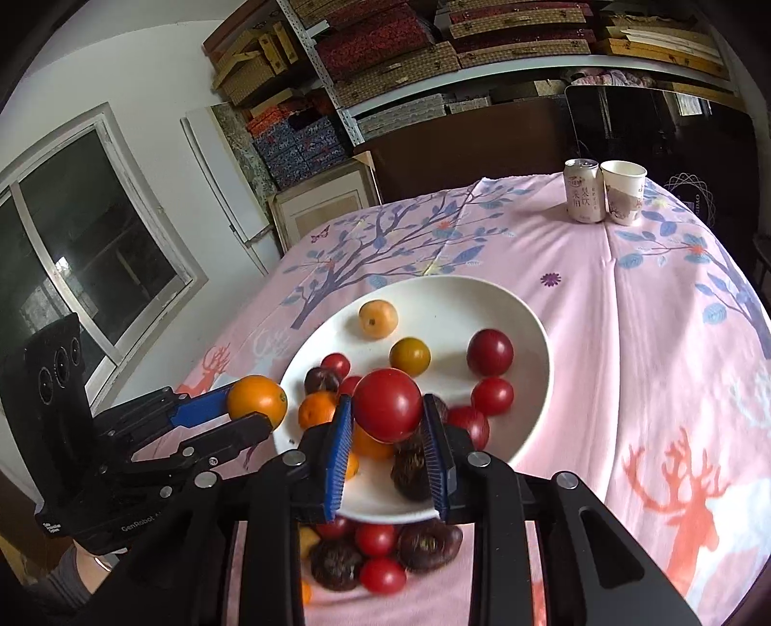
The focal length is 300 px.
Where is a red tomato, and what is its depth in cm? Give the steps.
Pixel: (386, 407)
Endpoints: (362, 378), (414, 430)
Size in the image = √((414 − 362)² + (430 − 378)²) = 74 px
True size ≈ 3.0 cm
Depth = focal length × true size / size in the image = 300 × 3.0 / 74 = 12.2 cm
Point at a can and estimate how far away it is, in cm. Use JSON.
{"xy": [584, 189], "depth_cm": 31.9}
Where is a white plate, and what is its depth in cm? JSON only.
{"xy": [443, 311], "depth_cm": 31.9}
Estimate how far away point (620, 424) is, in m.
0.16
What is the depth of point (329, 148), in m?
1.27
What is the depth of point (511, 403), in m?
0.20
